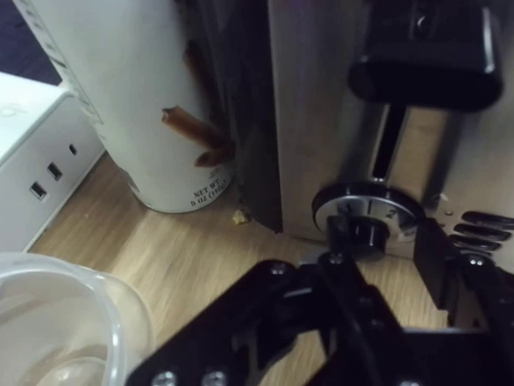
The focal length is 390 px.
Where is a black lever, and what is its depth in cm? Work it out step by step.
Position in the image: (426, 59)
Edges: (364, 45), (500, 60)
Size in the image = √((500 − 364)² + (60 − 45)²) = 137 px
True size ≈ 2.9 cm
Depth = focal length × true size ÷ size in the image = 390 × 2.9 ÷ 137 = 8.3 cm
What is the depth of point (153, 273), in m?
0.212
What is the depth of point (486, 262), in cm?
12.7
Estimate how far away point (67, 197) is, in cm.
22.8
